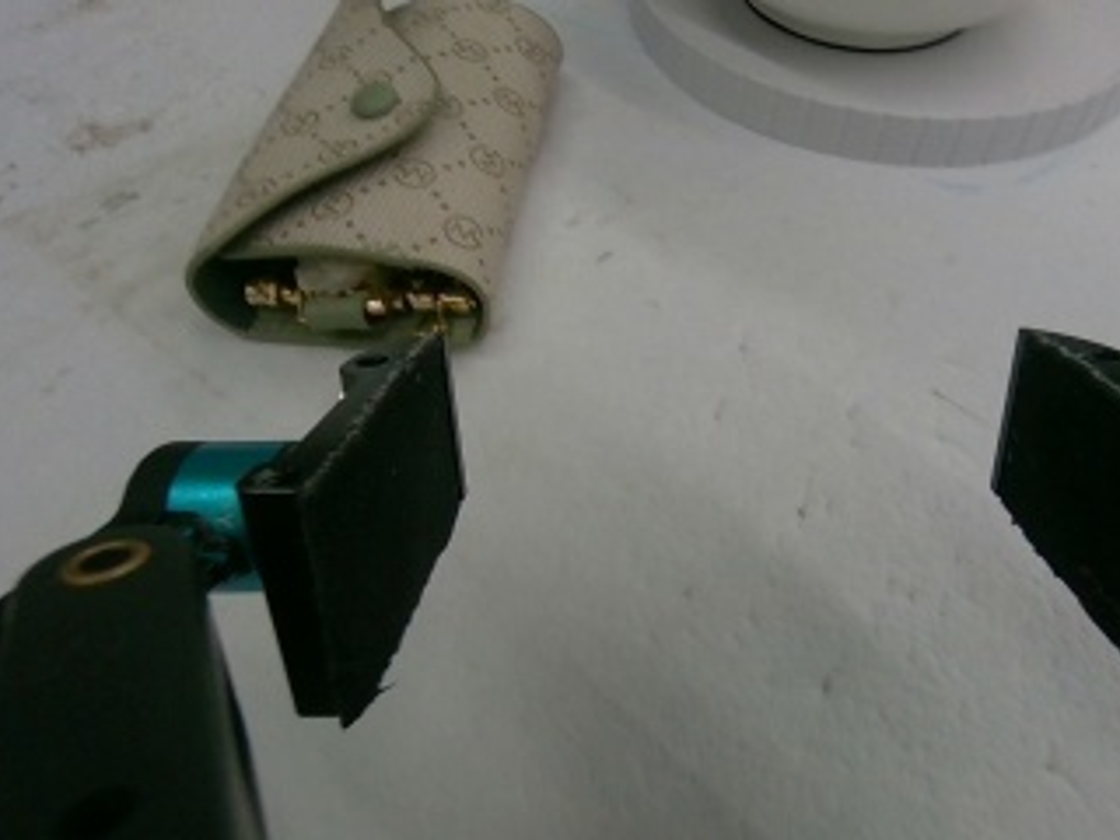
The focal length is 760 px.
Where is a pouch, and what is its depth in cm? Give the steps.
Position in the image: (355, 232)
Endpoints: (261, 135), (517, 208)
Size in pixels = √((517 - 261)² + (208 - 135)²) = 266 px
Real size ≈ 5.6 cm
Depth = focal length · real size / size in pixels = 760 · 5.6 / 266 = 16.0 cm
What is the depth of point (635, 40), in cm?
23.9
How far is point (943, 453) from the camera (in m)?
0.156
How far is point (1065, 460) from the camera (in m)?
0.095
